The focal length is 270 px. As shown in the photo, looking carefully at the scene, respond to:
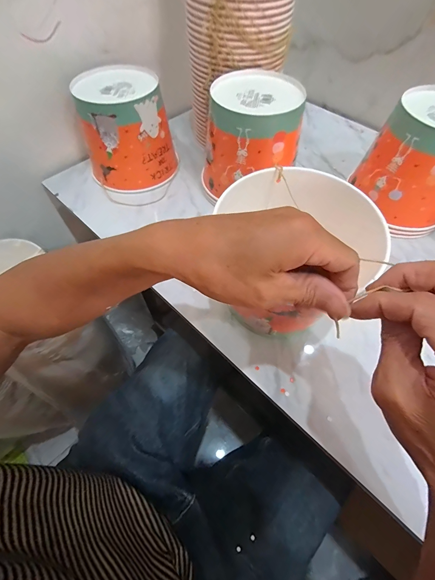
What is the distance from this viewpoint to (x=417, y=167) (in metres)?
0.358

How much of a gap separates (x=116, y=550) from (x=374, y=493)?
283 mm

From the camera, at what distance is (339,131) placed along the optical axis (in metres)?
0.596

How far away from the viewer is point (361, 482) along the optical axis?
0.263 meters

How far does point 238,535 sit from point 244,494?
0.157 ft

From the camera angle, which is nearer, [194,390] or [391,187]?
[391,187]

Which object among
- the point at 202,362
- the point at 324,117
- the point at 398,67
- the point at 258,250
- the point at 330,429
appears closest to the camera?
the point at 258,250

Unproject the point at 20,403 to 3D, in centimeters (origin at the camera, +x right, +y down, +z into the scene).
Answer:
(-43.6, 25.2, 60.3)

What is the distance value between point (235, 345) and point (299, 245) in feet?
0.660

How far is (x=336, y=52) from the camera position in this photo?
59.2cm

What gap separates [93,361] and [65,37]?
563mm

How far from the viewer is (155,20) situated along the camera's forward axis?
49.1cm

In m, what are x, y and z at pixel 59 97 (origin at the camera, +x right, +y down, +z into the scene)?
(-0.265, -0.322, 0.456)

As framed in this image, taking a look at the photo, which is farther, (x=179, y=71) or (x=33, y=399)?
(x=33, y=399)

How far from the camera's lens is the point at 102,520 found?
0.315 meters

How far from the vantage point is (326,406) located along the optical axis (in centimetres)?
30.3

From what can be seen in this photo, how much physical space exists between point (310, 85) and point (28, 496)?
2.884 feet

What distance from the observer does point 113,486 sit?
353 millimetres

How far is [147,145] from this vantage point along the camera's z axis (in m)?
0.435

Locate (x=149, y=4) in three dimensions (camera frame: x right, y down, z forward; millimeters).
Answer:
(-118, -494, 473)

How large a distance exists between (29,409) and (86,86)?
0.668 meters

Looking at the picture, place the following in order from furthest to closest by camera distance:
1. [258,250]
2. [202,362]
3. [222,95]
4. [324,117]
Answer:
[324,117]
[202,362]
[222,95]
[258,250]

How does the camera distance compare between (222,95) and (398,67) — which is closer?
(222,95)
